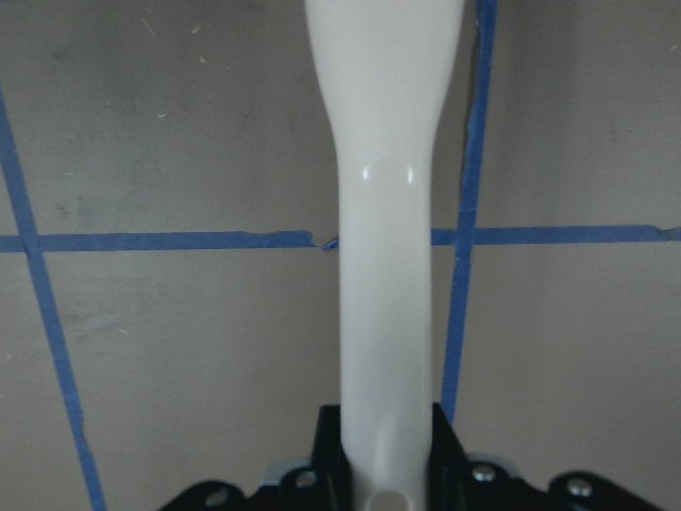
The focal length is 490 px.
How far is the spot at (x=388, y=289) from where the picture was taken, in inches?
4.7 inches.
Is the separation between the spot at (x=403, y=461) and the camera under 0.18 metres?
Yes.
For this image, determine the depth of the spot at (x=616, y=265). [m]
0.275 metres.
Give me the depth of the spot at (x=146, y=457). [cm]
32.6 centimetres.
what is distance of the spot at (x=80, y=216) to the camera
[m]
0.260 metres.
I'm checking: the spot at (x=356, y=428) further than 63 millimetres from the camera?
Yes.
